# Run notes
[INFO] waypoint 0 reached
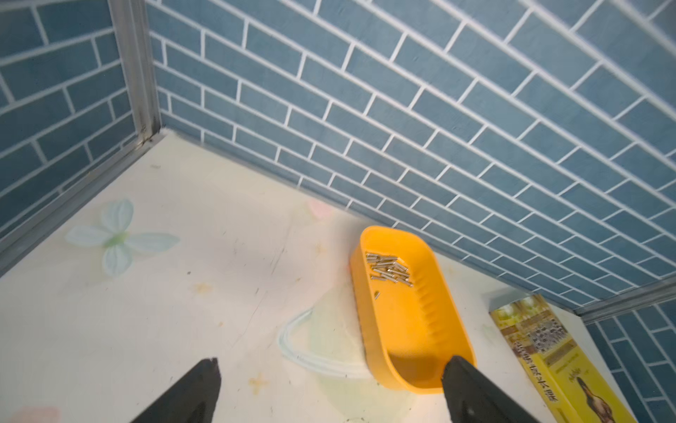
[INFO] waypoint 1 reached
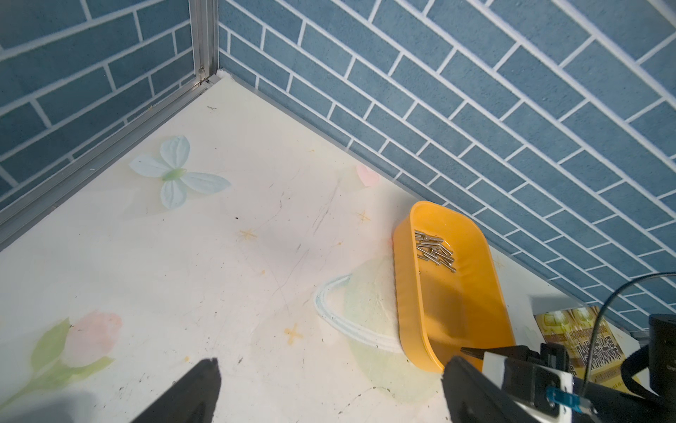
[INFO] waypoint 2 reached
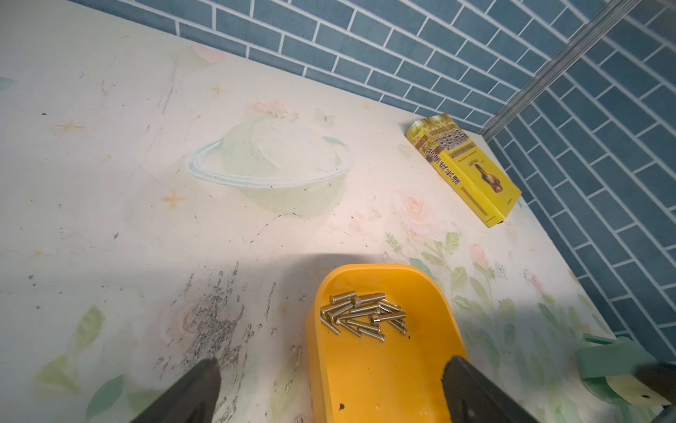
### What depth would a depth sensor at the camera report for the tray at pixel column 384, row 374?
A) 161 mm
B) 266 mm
B) 266 mm

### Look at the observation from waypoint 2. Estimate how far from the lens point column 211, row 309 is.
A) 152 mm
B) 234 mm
B) 234 mm

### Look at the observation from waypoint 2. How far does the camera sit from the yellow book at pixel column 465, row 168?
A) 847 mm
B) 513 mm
B) 513 mm

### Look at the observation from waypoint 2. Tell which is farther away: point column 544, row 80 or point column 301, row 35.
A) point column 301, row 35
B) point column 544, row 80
B) point column 544, row 80

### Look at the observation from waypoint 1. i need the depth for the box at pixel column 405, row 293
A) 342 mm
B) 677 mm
A) 342 mm

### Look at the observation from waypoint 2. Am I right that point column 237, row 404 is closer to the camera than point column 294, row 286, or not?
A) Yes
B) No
A) Yes

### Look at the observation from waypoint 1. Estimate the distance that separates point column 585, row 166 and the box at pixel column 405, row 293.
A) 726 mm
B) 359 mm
B) 359 mm

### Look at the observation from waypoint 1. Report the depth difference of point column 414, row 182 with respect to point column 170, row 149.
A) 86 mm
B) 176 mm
B) 176 mm

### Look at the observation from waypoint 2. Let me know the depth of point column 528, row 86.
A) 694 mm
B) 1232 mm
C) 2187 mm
A) 694 mm

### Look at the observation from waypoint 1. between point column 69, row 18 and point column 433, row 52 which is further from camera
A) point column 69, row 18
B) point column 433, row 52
B) point column 433, row 52

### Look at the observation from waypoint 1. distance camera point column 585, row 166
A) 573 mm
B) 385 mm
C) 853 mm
B) 385 mm

